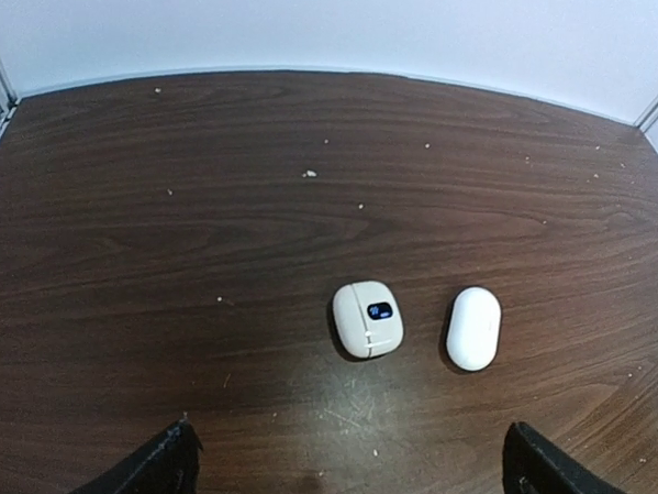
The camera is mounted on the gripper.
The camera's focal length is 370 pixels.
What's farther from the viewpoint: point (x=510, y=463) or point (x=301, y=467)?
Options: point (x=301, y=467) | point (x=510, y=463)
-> point (x=301, y=467)
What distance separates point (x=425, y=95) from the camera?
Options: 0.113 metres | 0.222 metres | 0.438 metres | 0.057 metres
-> 0.438 metres
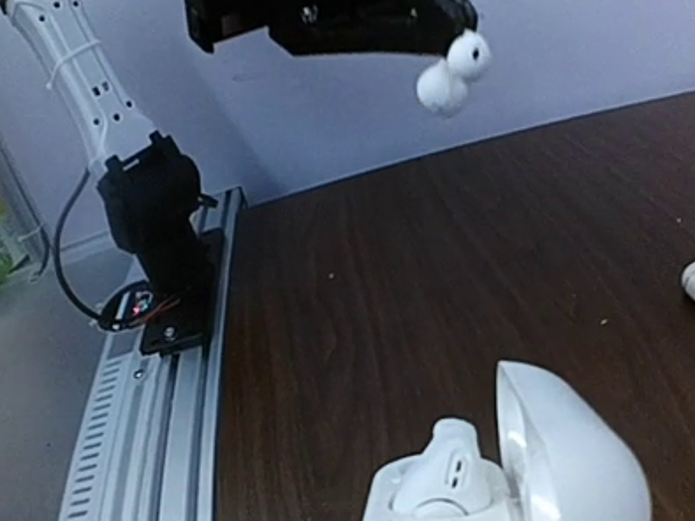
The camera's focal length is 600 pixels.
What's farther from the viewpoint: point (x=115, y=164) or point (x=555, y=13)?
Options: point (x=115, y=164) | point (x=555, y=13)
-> point (x=555, y=13)
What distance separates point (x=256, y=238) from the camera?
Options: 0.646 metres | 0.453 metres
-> 0.646 metres
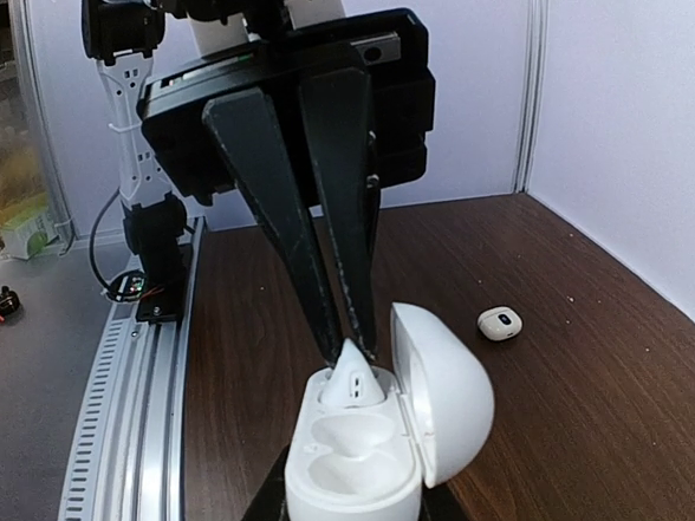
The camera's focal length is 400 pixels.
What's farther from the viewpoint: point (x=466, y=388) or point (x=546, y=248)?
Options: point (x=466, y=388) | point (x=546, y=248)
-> point (x=546, y=248)
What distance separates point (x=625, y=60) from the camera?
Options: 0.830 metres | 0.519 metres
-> 0.519 metres
